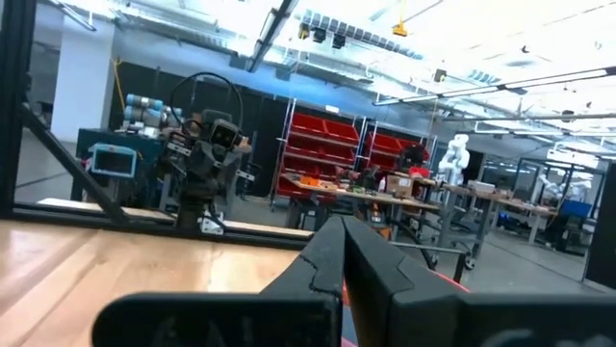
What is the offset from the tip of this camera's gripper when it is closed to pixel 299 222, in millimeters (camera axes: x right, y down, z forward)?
(-102, 435, 2884)

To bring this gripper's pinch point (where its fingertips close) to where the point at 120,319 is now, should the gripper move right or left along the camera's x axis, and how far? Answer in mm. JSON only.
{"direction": "left", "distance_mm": 32}

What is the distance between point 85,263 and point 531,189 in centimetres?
654.4

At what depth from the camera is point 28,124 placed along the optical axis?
0.598 metres

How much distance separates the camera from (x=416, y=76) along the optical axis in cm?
507.0

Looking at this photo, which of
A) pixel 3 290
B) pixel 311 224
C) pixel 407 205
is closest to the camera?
pixel 3 290

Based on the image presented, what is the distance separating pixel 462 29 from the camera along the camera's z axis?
3937 millimetres

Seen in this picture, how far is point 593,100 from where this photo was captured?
469.2 cm

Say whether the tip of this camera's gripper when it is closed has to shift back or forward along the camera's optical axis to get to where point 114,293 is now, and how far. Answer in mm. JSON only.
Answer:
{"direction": "forward", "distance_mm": 340}

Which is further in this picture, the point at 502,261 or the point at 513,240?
the point at 513,240

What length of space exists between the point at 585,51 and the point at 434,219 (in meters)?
2.730

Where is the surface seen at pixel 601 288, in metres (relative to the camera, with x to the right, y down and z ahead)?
(3.650, 1.420, 3.840)

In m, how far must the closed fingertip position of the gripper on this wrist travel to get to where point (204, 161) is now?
0.510

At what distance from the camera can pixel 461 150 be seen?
3.333m

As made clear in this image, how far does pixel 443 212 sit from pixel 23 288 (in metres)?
3.580

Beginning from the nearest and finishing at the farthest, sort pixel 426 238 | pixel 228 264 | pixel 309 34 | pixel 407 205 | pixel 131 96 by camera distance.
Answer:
pixel 228 264 → pixel 131 96 → pixel 407 205 → pixel 426 238 → pixel 309 34

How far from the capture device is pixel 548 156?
562.5cm

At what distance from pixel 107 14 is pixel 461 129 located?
6.109 m

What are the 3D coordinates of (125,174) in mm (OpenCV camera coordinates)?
(-1409, -1, 2360)

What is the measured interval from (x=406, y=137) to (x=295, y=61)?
2.246 metres

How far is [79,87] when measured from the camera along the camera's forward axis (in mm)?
4663

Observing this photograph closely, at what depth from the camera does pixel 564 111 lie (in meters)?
5.040

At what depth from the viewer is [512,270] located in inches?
152.51

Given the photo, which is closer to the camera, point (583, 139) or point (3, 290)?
point (3, 290)

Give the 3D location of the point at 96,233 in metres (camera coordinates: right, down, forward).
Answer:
(-0.441, 0.122, 0.636)

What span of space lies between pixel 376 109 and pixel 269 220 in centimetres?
288.3

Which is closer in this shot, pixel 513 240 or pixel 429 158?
pixel 429 158
